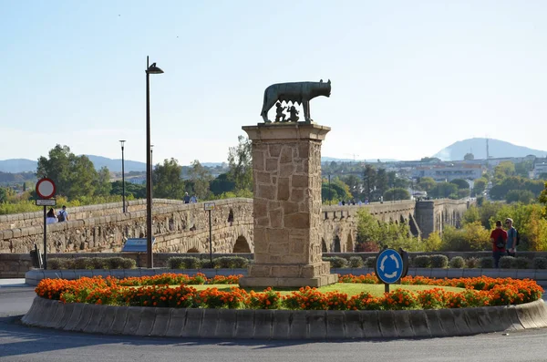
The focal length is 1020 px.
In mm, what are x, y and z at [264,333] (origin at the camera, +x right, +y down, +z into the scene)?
(-122, 2140, 14375)

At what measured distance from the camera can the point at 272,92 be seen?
1758 centimetres

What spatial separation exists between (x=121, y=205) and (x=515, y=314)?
119 ft

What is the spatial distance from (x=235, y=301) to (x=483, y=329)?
364 cm

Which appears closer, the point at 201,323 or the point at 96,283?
the point at 201,323

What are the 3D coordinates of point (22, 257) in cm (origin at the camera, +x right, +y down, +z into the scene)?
(-688, 210, 2802)

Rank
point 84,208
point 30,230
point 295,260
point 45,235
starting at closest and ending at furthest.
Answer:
point 295,260
point 45,235
point 30,230
point 84,208

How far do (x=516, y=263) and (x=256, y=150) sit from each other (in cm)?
1026

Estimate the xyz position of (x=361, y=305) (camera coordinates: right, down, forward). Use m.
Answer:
(1.26, 1.78, 14.69)

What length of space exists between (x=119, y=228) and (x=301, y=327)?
967 inches

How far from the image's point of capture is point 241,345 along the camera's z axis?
13.7m

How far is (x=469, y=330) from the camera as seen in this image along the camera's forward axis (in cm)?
1474

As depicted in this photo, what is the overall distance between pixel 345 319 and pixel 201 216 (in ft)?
115

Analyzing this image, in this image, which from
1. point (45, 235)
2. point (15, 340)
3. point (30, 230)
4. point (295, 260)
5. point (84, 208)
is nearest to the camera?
point (15, 340)

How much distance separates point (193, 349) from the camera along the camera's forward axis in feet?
43.5

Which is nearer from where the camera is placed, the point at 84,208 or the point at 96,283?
the point at 96,283

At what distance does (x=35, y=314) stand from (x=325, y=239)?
175 feet

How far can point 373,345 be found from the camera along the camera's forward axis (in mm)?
13656

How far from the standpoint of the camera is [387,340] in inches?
555

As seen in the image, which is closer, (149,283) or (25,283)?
(149,283)

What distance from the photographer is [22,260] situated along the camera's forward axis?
2808 centimetres

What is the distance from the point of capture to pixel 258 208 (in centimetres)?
1728

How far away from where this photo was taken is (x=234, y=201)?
55.4 m
